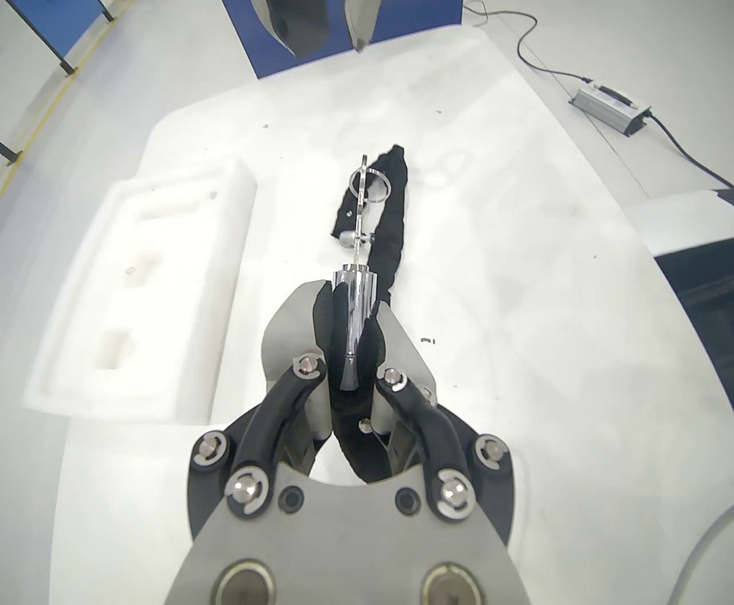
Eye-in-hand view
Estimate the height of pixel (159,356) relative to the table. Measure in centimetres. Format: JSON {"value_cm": 3.6}
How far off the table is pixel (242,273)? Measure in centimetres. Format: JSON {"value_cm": 0.0}
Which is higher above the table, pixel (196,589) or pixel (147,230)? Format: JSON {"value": "pixel (196,589)"}
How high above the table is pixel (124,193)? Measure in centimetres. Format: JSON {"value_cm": 3.7}
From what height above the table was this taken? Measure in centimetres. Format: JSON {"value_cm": 23.6}
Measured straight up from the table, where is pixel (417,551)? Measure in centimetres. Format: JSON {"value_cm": 17.0}
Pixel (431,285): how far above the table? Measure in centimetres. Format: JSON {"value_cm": 0.0}
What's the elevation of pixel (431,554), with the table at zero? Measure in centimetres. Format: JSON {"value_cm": 16.9}
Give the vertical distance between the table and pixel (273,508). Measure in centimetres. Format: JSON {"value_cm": 17.1}
